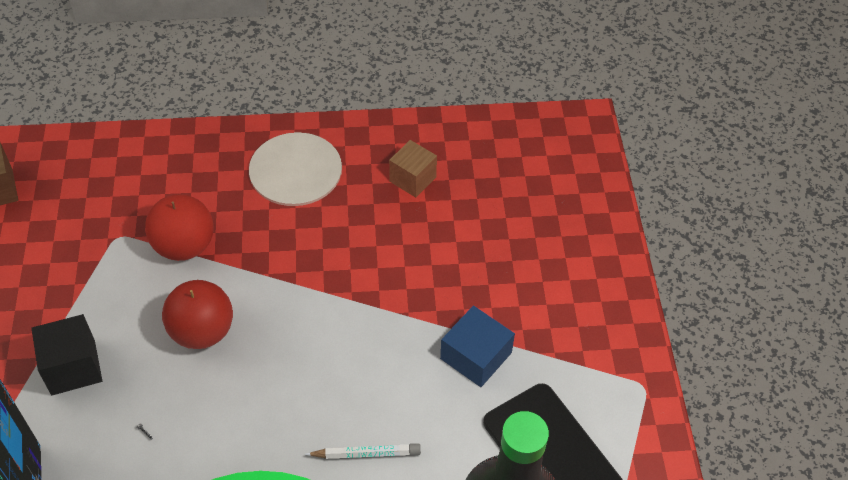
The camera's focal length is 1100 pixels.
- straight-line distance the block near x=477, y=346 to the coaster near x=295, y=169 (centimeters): 31.7
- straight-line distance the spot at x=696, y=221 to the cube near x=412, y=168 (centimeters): 132.7
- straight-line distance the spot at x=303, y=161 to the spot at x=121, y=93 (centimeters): 146.8
